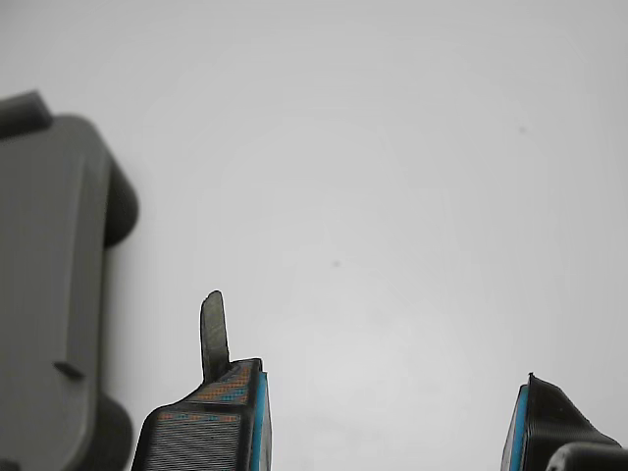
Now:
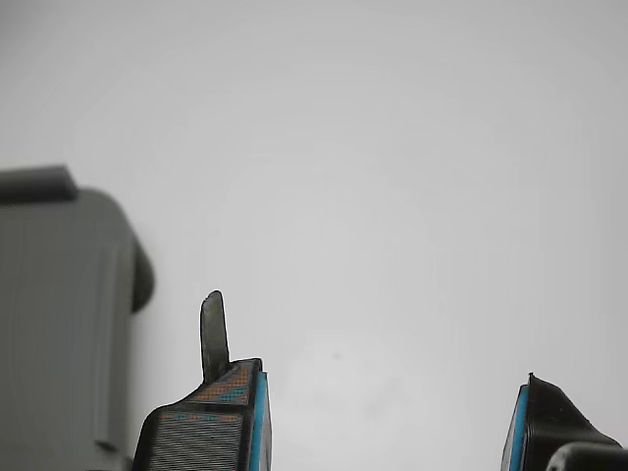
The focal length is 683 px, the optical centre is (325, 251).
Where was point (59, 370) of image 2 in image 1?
[27, 298]
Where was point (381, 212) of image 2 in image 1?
[373, 120]
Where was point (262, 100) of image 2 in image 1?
[245, 26]
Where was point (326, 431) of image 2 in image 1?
[324, 354]
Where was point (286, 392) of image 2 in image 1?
[278, 314]
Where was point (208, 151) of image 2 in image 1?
[191, 79]
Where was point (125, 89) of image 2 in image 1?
[107, 33]
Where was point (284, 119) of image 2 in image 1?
[268, 40]
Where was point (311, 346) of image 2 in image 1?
[304, 263]
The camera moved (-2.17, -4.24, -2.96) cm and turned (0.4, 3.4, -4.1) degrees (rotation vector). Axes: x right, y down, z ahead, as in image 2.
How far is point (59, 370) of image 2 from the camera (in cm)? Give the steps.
Same point in image 1: (27, 298)
Lens distortion: too large to triangulate
Estimated depth: about 28.1 cm
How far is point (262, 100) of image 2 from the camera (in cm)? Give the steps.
Same point in image 1: (245, 26)
Lens distortion: too large to triangulate
Estimated depth: about 40.6 cm
